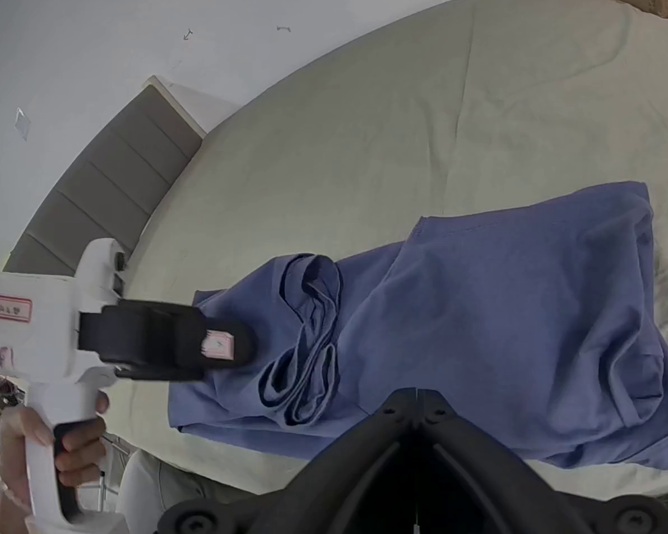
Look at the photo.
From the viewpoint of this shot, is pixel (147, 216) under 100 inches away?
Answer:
yes
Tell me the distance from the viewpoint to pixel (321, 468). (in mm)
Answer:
67 millimetres
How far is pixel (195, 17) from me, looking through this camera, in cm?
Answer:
89.9 centimetres
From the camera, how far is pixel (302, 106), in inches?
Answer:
26.4 inches
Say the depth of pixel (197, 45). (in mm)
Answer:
996 millimetres
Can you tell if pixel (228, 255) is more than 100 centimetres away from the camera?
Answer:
no
